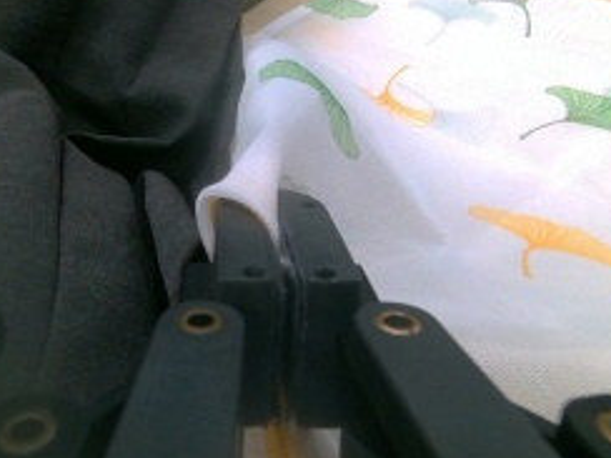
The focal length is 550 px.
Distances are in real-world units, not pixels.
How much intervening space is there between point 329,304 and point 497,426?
29mm

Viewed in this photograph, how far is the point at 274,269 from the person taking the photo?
0.08 metres

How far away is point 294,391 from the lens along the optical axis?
85 millimetres

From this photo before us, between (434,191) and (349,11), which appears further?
(349,11)

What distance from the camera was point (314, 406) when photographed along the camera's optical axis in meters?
0.08

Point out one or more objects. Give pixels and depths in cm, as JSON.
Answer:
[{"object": "leaf-print cloth", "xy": [564, 153], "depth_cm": 28.0}]

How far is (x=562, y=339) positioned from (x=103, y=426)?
19.4cm

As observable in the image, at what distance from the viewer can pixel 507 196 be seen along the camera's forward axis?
26.1 centimetres

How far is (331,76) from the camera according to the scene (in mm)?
326

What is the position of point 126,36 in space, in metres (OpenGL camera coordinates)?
(-0.066, 0.072, -0.191)

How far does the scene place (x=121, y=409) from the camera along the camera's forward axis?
62mm

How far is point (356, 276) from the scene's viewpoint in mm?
82

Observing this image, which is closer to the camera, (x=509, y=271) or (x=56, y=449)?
(x=56, y=449)

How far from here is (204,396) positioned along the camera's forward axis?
0.06 meters

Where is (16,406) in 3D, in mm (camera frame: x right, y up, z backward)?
(-31, -19, -56)

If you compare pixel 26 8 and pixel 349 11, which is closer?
pixel 26 8

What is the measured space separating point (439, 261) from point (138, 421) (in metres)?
0.20

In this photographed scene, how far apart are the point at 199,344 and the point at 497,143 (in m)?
0.25
